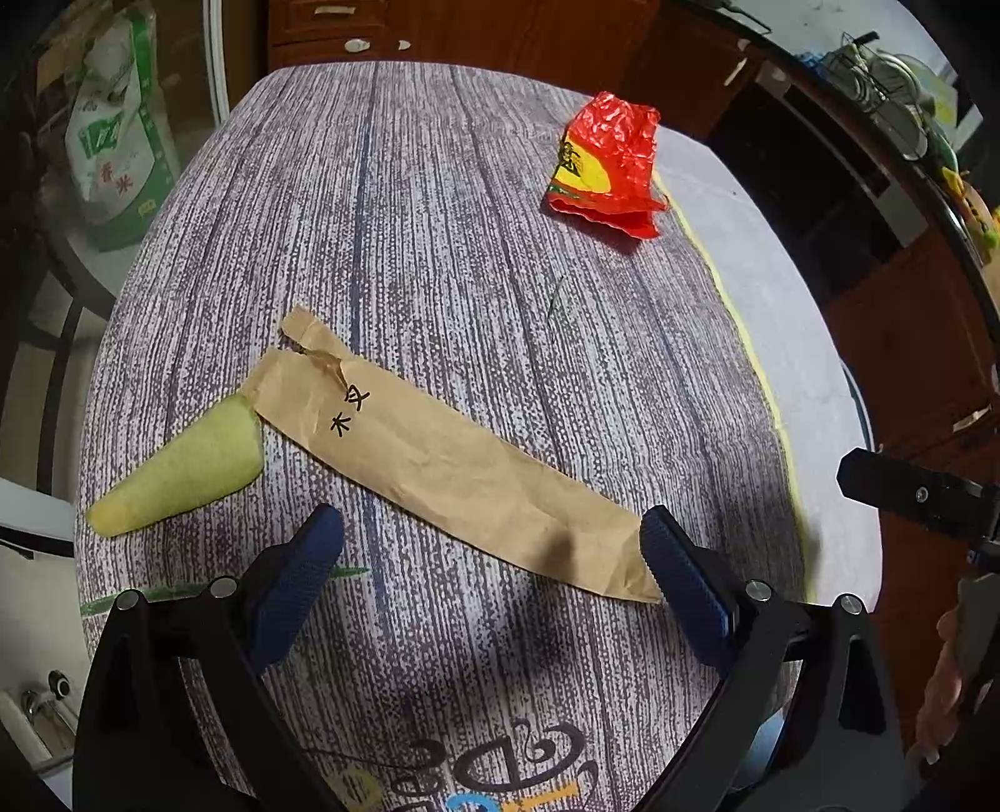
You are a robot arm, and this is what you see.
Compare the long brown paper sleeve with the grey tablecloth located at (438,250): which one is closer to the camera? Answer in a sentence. Comparing the long brown paper sleeve with the grey tablecloth, the nearer to the camera is the long brown paper sleeve.
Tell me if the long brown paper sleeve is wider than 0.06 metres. nope
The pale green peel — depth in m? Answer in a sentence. The depth of the pale green peel is 0.108 metres.
